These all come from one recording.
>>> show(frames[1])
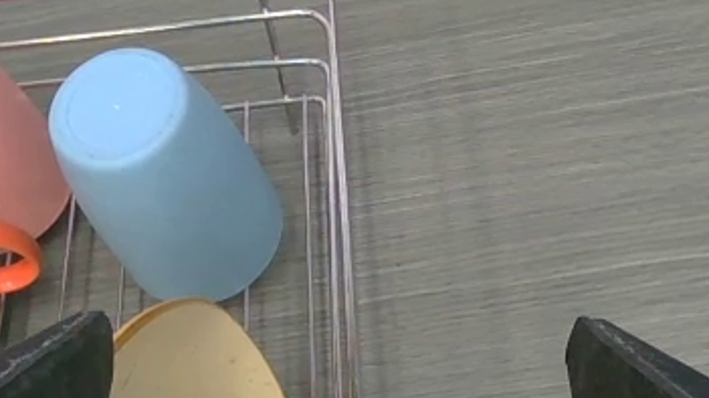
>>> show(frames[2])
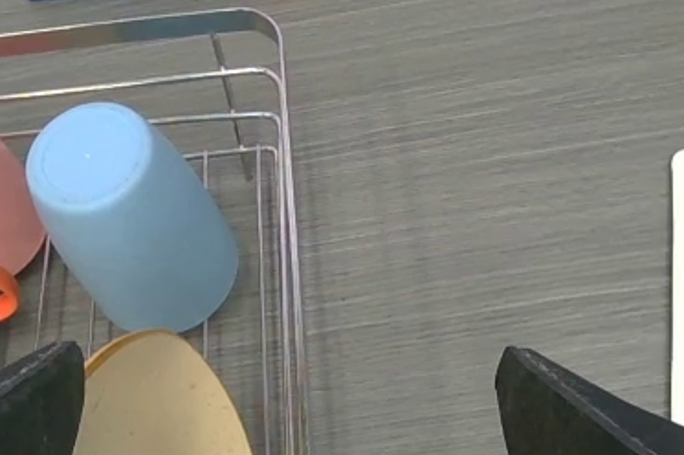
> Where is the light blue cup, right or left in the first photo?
left
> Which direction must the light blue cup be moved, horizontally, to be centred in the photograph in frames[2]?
right
